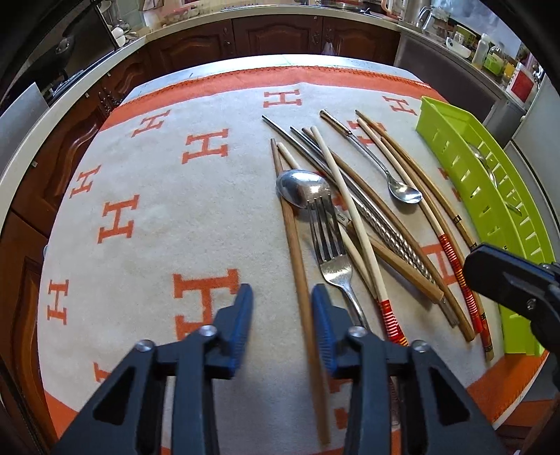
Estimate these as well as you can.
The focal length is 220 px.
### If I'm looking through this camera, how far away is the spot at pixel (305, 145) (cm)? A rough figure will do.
Close to 18cm.

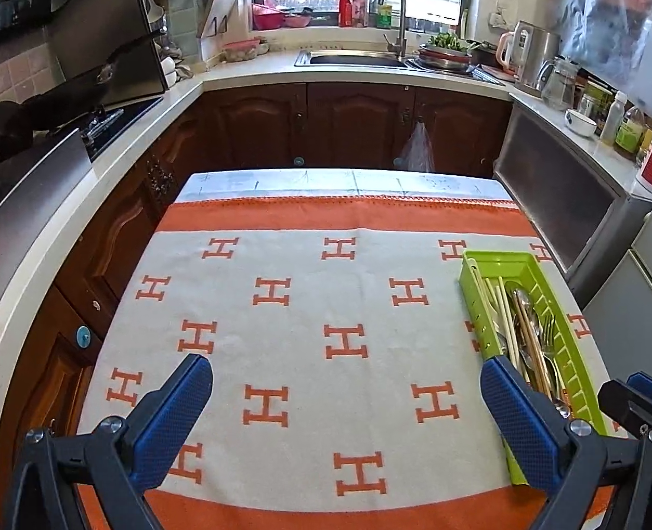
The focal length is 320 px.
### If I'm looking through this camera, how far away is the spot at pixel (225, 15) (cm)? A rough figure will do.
Close to 95cm.

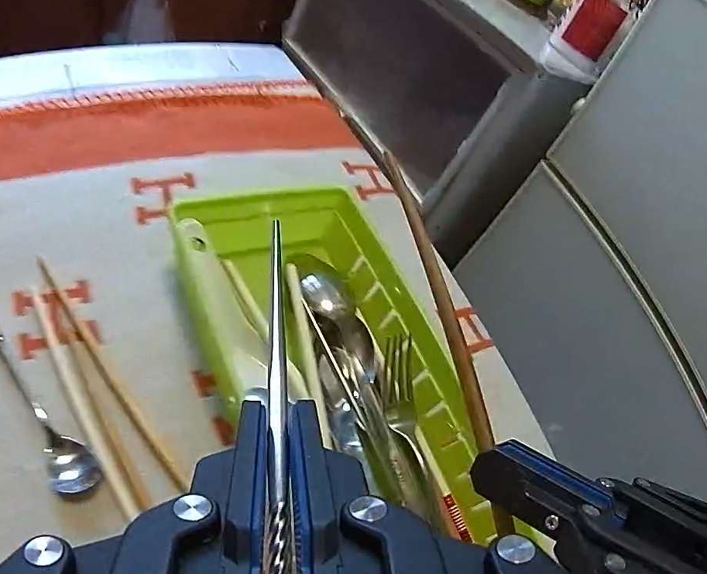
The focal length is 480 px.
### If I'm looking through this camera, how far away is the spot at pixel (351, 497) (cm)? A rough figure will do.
Close to 9cm.

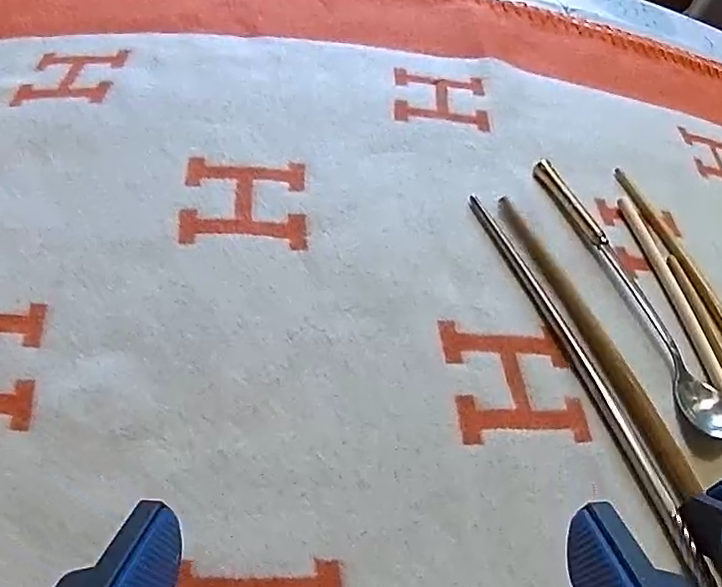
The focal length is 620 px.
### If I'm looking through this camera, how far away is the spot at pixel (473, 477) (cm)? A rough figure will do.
Close to 17cm.

